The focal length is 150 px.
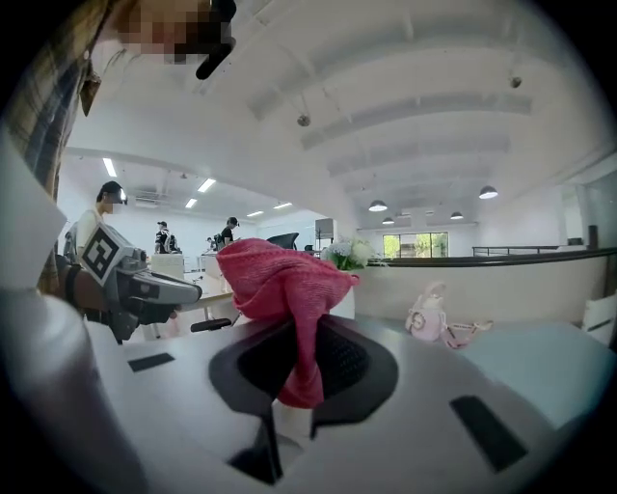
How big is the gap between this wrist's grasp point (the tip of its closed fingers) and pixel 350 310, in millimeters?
449

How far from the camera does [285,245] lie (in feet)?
2.353

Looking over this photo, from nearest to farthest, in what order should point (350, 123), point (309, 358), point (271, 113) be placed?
1. point (309, 358)
2. point (271, 113)
3. point (350, 123)

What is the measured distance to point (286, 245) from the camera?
712mm

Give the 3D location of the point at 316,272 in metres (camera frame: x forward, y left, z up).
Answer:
(0.098, -0.005, -0.020)

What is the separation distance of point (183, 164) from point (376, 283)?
2511 millimetres

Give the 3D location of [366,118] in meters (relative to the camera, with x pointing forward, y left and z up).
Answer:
(2.273, -1.152, 2.518)

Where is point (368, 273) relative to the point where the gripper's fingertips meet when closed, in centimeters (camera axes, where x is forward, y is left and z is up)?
(49.4, -26.5, -8.0)

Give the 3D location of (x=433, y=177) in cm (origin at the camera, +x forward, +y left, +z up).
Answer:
(319.5, -354.7, 189.5)

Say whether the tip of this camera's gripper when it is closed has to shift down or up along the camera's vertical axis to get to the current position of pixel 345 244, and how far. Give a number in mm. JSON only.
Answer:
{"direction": "up", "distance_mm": 48}

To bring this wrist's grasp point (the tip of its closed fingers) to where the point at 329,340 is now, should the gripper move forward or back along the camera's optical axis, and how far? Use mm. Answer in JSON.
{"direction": "back", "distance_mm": 26}

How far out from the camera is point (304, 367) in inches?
3.58

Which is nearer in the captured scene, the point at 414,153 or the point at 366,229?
the point at 414,153

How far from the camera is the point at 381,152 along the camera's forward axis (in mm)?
3067

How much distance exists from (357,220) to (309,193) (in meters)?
2.963

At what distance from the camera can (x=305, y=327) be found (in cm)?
9.2

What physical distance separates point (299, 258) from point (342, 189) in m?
5.283

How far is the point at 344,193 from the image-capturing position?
5.039 m

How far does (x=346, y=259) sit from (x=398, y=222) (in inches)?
228.82

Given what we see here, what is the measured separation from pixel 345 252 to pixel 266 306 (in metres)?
0.380

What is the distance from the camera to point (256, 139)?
90.14 inches

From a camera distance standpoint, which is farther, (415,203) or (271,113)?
(415,203)

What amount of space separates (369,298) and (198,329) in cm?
92.4

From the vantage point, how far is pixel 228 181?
6.914 feet

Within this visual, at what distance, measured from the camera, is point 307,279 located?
3.74 inches

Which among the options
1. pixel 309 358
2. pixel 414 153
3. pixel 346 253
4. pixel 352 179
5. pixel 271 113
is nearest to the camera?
pixel 309 358

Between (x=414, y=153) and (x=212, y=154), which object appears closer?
(x=212, y=154)
